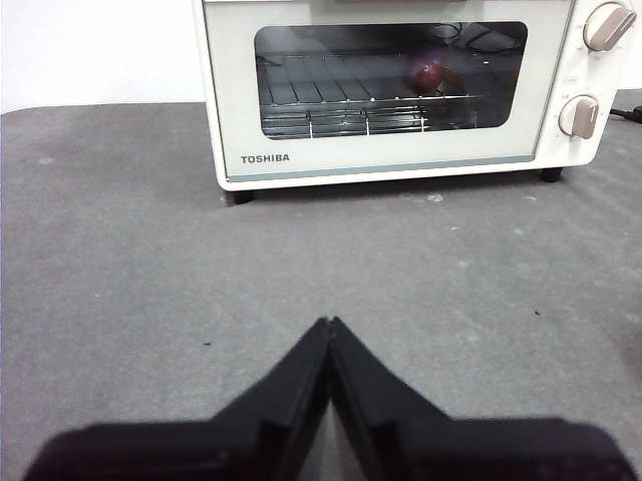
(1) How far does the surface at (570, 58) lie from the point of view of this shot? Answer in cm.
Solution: 38.1 centimeters
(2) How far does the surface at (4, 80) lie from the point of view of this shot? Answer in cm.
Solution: 67.4 centimeters
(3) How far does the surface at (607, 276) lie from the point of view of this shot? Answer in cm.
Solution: 34.5 centimeters
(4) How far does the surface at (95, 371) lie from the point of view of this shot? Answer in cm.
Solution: 26.7 centimeters
